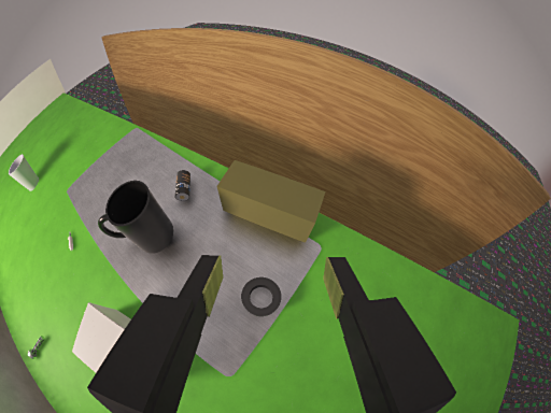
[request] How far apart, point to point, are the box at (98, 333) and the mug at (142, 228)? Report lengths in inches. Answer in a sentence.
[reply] I'd say 6.1 in.
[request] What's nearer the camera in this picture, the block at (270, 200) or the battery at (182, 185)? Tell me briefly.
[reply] Going with the block.
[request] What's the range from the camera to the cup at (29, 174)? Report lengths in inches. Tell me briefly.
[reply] 12.8 in or so.
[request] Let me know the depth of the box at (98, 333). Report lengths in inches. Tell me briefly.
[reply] Depth: 7.0 in.
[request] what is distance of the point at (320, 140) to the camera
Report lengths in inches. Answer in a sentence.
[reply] The depth is 25.5 in.
